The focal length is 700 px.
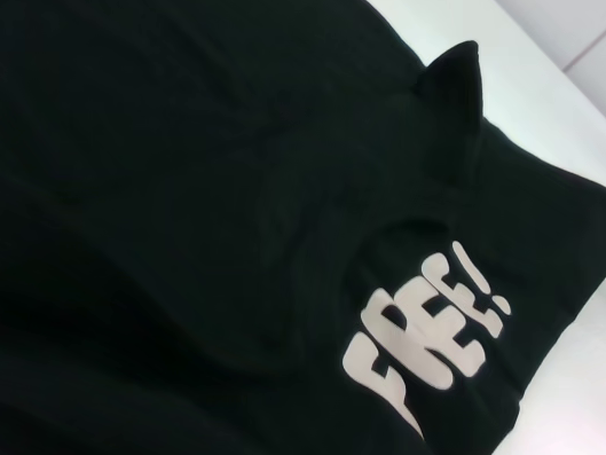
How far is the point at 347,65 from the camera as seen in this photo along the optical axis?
488 mm

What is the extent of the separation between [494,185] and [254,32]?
0.197 meters

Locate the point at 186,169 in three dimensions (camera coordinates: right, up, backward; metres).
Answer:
(-0.053, 0.027, -0.314)

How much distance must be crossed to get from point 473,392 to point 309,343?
0.310 ft

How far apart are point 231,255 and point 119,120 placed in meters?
0.083

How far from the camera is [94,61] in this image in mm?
331

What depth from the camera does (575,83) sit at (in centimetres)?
88.9

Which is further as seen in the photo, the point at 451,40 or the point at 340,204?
the point at 451,40

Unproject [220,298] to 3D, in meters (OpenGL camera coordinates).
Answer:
(-0.032, -0.028, -0.273)

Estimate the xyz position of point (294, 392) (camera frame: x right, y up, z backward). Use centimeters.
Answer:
(-0.3, -6.4, -27.0)

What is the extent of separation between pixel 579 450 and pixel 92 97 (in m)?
0.296

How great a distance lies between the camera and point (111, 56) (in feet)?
1.117

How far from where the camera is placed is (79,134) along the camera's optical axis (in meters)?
0.294

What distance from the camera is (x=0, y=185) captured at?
9.40 inches

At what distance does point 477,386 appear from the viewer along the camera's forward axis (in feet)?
1.119

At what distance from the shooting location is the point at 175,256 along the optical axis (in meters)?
0.272

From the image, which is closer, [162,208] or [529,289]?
[162,208]

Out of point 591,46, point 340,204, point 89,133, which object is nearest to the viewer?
point 89,133

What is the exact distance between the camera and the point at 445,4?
30.05 inches

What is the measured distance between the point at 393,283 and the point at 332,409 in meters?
0.098

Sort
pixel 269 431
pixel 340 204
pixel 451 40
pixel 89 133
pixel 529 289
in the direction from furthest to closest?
pixel 451 40 → pixel 529 289 → pixel 340 204 → pixel 89 133 → pixel 269 431

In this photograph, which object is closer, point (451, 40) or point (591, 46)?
point (451, 40)
